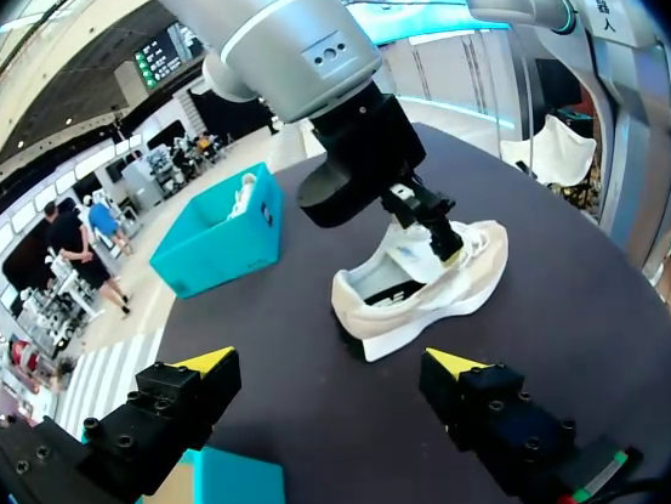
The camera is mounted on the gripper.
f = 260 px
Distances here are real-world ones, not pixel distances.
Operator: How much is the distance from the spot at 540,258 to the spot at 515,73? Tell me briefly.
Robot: Somewhere around 190.3 cm.
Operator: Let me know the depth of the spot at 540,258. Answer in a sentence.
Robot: It's 32.4 cm away.
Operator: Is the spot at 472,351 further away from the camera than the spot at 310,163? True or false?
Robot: False.
